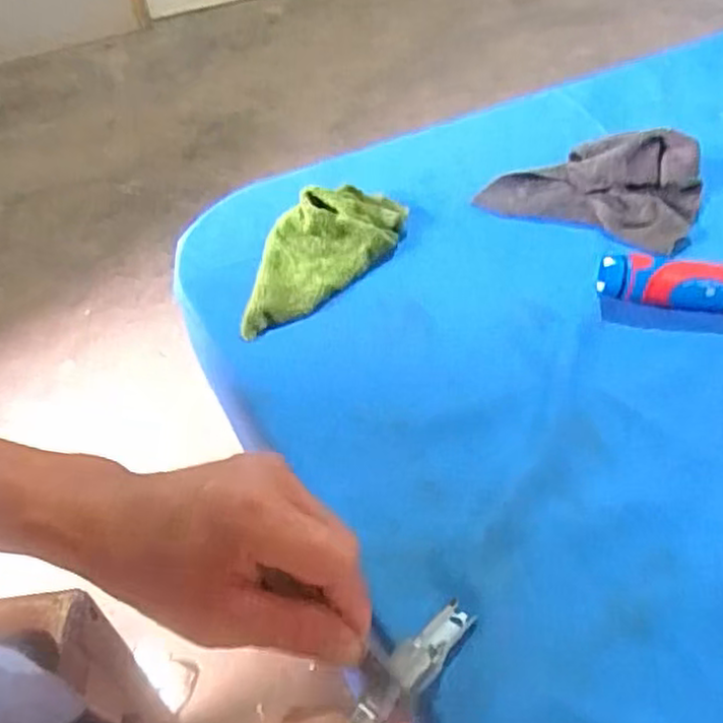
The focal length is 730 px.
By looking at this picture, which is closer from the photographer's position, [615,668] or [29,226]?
[615,668]

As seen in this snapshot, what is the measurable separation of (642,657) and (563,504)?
8.2 centimetres

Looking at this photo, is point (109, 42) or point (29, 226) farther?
point (109, 42)

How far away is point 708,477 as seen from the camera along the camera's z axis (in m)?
0.392

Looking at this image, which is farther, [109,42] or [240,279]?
[109,42]

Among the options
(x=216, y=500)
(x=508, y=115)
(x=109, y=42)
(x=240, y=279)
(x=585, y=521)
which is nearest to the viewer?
(x=216, y=500)

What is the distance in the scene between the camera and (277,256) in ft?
1.676

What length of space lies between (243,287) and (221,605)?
244 millimetres

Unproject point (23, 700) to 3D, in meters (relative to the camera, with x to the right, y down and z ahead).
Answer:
(-0.171, 0.171, 0.368)

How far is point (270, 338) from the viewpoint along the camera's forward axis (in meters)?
0.471

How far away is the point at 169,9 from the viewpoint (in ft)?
7.901

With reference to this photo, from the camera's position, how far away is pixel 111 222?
1575 millimetres

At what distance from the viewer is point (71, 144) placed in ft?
5.888

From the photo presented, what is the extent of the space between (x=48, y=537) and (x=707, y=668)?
0.296 metres

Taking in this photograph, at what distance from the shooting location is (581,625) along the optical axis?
0.338 m

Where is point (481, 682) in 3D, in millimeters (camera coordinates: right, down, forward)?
(54, 143, 324)

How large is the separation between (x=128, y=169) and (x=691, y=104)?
135.9 cm

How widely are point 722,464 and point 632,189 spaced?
9.52 inches

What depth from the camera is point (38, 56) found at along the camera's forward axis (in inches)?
82.91

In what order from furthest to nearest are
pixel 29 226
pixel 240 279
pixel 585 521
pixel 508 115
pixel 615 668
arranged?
pixel 29 226, pixel 508 115, pixel 240 279, pixel 585 521, pixel 615 668

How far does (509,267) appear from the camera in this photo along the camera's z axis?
508mm

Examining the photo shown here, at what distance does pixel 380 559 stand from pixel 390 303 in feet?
0.612

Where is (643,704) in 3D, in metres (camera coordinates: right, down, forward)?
(0.122, 0.149, 0.315)
